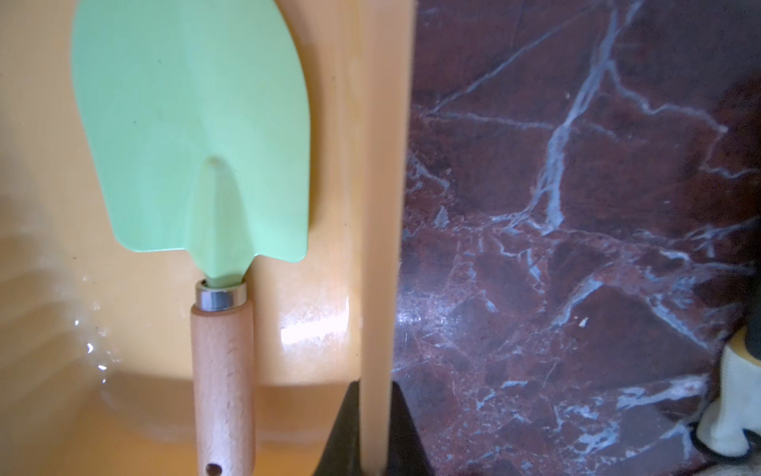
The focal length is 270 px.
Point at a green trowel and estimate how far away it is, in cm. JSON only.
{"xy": [191, 90], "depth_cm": 8.3}
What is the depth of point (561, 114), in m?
0.10
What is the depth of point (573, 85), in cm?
10.1
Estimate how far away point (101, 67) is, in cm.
8.0
